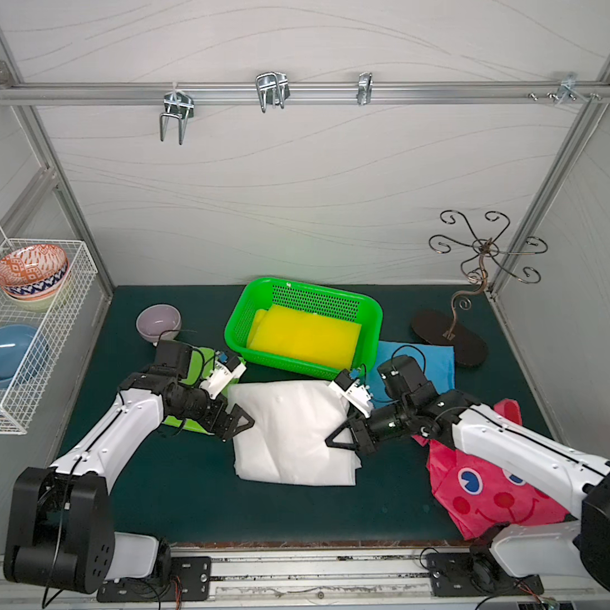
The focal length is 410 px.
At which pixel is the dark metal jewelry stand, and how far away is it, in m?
(456, 338), 1.097 m
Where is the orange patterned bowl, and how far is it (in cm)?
(34, 271), 75.0 cm
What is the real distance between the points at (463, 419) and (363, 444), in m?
0.179
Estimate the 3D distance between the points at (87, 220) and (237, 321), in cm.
47.9
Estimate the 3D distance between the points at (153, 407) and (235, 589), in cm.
40.7
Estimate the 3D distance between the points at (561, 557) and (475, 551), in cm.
18.7
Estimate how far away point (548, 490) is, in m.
0.492
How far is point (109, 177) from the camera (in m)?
0.986
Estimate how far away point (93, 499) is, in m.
0.422
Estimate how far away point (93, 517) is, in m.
0.421
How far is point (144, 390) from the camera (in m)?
0.610
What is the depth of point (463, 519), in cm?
80.8
